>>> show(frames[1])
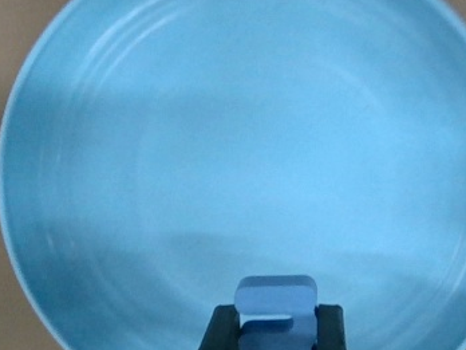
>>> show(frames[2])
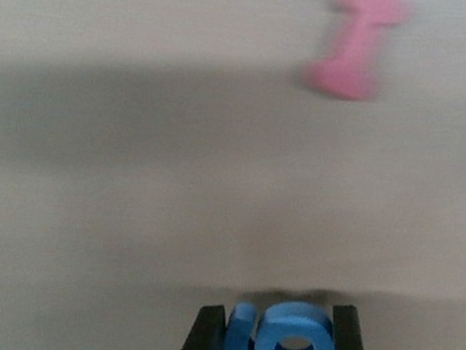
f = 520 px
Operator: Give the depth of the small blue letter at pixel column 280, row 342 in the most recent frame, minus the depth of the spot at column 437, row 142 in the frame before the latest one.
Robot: -3.2cm
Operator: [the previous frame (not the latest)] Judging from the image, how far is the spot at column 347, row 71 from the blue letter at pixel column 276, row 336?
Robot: 10.3cm
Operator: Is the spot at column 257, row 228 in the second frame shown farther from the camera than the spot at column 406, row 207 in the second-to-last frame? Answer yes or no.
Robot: no
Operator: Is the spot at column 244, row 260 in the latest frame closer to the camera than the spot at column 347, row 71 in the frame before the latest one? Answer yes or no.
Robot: yes
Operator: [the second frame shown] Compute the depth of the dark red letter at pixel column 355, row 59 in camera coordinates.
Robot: 14.4cm
